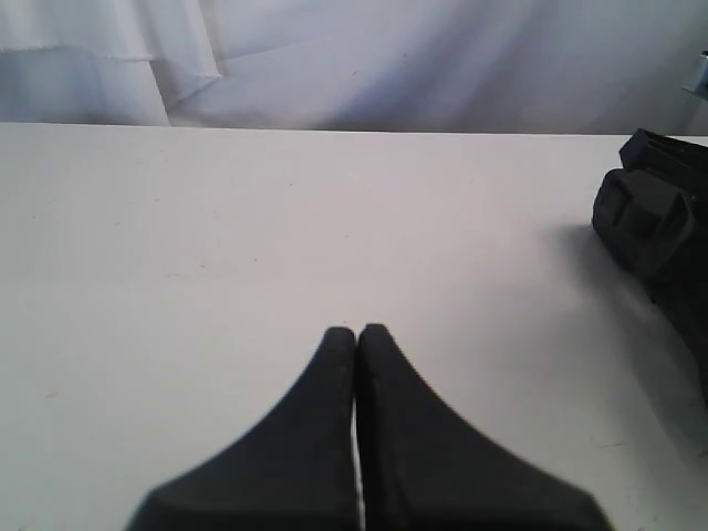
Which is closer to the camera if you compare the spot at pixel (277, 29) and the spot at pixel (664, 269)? spot at pixel (664, 269)
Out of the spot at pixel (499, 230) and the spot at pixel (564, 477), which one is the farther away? spot at pixel (499, 230)
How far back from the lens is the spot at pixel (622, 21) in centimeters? 74.8
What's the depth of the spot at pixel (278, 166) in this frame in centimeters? 60.9
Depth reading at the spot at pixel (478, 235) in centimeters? 48.8
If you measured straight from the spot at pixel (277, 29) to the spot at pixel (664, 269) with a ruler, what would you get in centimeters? 60.7
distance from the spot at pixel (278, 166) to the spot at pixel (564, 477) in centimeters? 42.7
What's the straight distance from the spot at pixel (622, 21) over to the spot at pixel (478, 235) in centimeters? 46.7
